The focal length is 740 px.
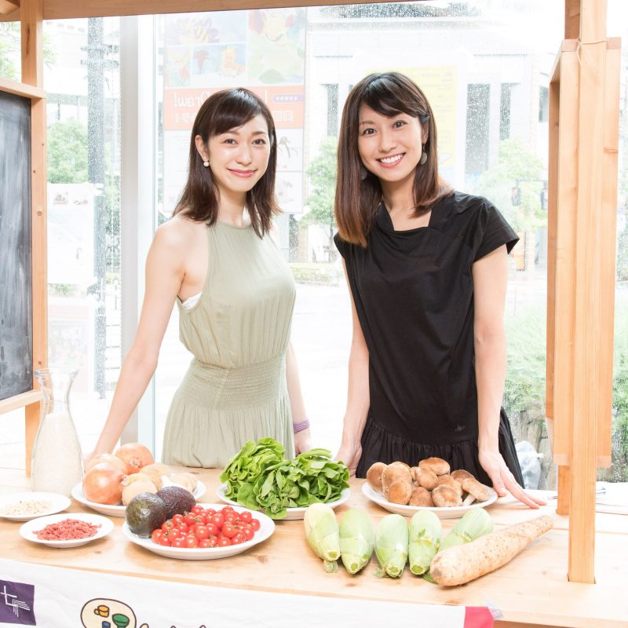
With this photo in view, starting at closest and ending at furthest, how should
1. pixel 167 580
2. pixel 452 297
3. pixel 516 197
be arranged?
pixel 167 580 → pixel 452 297 → pixel 516 197

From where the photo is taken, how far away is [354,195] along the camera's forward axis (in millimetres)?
1969

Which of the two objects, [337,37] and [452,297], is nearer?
[452,297]

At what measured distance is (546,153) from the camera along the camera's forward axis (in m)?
2.82

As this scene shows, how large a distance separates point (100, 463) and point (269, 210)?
3.47ft

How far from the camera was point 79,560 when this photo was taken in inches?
50.6

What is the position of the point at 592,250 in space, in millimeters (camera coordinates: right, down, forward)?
(450, -104, 1204)

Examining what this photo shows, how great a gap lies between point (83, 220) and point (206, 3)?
1322mm

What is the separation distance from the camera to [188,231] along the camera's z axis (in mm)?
2104

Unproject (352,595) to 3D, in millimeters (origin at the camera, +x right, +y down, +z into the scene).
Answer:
(61, 441, 1166)

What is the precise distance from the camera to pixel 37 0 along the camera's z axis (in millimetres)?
2207

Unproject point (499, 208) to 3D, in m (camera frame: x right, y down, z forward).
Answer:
(0.72, -0.41, 2.88)

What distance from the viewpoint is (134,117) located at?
10.0 feet

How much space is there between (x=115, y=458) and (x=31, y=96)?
125 centimetres

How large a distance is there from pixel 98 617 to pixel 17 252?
4.19 feet

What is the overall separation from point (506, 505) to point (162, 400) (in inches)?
79.3

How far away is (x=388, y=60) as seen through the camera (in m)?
2.93

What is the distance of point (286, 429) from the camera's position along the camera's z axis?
2.31 m

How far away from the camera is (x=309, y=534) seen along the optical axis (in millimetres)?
1322

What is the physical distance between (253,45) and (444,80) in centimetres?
79

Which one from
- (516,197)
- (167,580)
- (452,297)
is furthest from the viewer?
(516,197)
